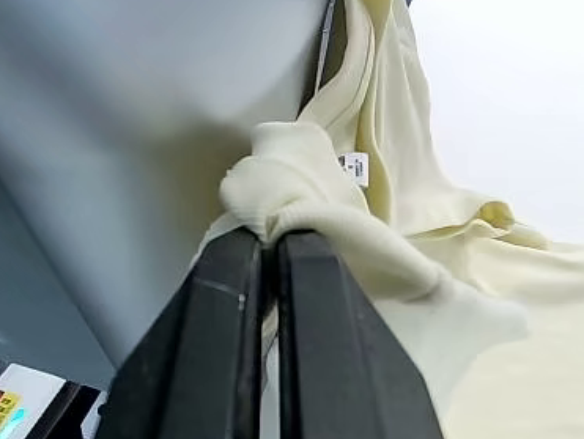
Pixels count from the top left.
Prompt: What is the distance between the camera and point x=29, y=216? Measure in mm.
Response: 104 millimetres

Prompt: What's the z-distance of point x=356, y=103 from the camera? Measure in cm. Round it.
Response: 18 centimetres

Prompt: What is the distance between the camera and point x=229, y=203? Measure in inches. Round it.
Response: 4 inches

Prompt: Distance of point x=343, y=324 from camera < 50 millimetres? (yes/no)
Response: No

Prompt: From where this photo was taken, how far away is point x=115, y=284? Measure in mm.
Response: 123 millimetres

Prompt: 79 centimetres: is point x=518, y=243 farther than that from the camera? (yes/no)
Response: No

